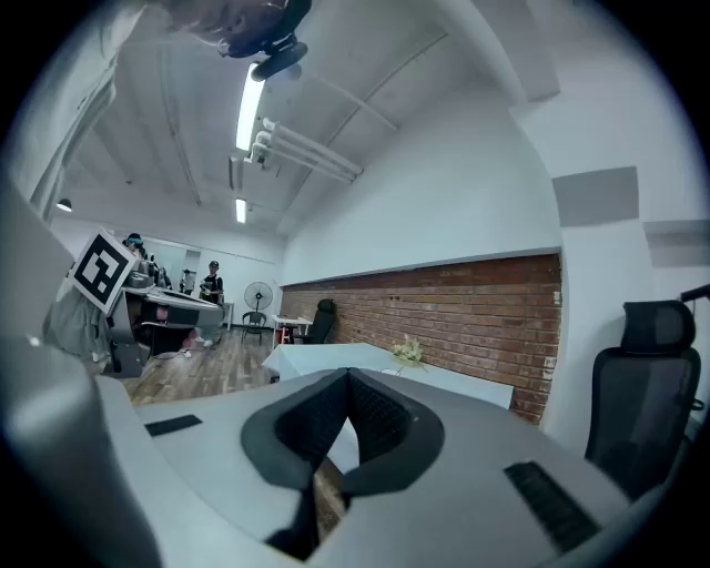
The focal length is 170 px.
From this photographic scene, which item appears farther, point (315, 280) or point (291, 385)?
point (315, 280)

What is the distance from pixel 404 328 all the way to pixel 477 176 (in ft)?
3.787

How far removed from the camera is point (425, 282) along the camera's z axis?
1.153 metres

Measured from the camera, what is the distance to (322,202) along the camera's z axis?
9.763ft

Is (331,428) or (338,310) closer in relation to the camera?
(331,428)

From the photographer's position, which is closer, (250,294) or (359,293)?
(359,293)

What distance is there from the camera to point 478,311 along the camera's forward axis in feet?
2.679

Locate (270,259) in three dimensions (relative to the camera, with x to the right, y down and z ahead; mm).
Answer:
(-2466, -744, 4665)

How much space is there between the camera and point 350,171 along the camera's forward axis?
2.008m

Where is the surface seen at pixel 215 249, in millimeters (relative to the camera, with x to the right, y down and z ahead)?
(-3920, -1000, 3946)

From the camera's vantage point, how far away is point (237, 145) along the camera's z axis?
1.515m

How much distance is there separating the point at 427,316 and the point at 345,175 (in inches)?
80.36

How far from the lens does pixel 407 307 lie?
1238 millimetres

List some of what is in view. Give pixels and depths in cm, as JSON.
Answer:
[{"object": "brick wall", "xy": [466, 301], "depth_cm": 88.7}, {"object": "fan", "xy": [257, 296], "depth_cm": 421.7}]

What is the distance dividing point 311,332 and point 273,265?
3360mm

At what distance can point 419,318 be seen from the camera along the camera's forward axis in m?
1.134

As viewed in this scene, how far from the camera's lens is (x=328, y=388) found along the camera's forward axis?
0.087 m

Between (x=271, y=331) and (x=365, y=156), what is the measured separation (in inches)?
177.68
